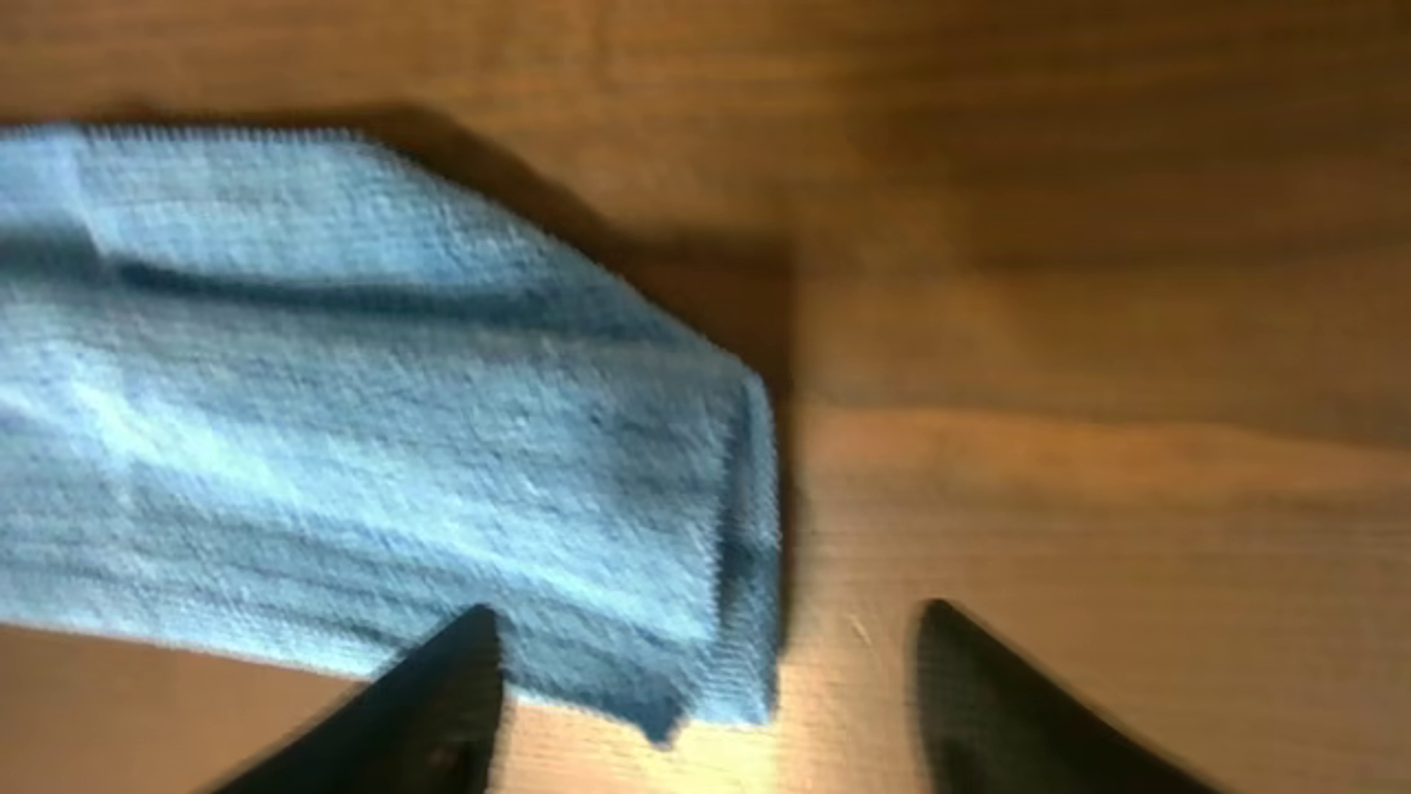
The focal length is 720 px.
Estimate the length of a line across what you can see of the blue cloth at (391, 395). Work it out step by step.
Actual size ≈ 11.4 cm
Edges: (342, 670), (431, 175)
Apparent size = √((431 − 342)² + (670 − 175)²) = 503 px
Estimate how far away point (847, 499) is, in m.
0.151
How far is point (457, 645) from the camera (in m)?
0.082
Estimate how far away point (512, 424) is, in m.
0.131
